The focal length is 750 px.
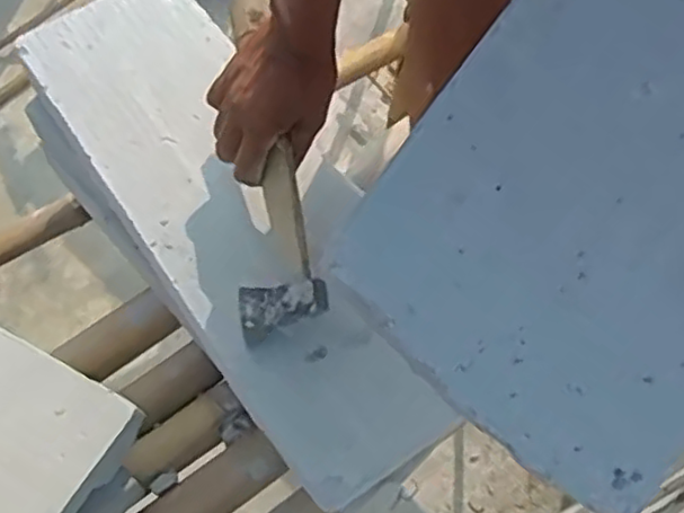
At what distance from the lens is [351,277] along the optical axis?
0.386 m

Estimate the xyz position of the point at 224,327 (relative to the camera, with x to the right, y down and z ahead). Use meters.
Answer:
(-0.105, 0.064, 0.667)

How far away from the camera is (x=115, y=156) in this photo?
73.6cm

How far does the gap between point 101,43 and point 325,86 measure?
0.311 metres

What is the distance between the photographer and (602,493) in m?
0.358

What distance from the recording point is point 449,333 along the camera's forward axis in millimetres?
378

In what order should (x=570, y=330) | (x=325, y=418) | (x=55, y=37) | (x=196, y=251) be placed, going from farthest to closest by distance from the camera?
(x=55, y=37) > (x=196, y=251) > (x=325, y=418) > (x=570, y=330)

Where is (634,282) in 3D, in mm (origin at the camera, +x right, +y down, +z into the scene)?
(144, 13, 378)

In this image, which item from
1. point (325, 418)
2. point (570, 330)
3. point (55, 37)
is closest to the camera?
point (570, 330)

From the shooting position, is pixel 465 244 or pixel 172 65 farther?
pixel 172 65

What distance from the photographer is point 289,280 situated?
2.065 feet

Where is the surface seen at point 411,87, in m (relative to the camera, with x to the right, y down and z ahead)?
(0.063, -0.155, 0.702)

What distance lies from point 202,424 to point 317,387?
26.0 centimetres

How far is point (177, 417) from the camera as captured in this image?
84.8 cm

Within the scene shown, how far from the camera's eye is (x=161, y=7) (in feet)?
2.741

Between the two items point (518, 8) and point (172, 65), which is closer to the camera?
point (518, 8)

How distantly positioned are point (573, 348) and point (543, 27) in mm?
168

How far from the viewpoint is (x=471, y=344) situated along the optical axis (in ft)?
1.233

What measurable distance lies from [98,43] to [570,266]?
0.612 m

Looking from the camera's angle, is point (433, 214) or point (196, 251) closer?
point (433, 214)

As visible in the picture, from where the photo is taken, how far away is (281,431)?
2.067ft

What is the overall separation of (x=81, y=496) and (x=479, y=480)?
6.312 feet

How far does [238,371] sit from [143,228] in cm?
16.6
